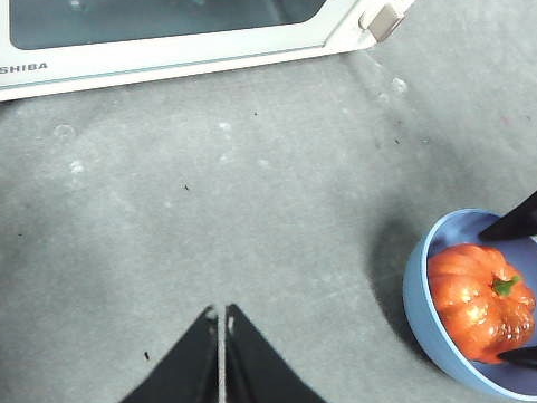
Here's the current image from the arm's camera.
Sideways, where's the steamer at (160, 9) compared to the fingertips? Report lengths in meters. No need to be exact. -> 0.05m to the left, approximately.
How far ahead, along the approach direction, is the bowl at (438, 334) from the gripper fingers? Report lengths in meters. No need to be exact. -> About 0.17m along the axis.
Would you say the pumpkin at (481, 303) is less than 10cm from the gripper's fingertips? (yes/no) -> no
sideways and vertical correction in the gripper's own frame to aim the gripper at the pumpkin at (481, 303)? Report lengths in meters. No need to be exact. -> Move 0.17m to the right and 0.12m down.
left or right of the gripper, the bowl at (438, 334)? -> That's right.
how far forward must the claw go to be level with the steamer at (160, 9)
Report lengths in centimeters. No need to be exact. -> 34cm along the approach axis.
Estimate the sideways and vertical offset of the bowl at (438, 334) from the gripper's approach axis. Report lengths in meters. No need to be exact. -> It's 0.14m to the right and 0.13m down in the gripper's frame.
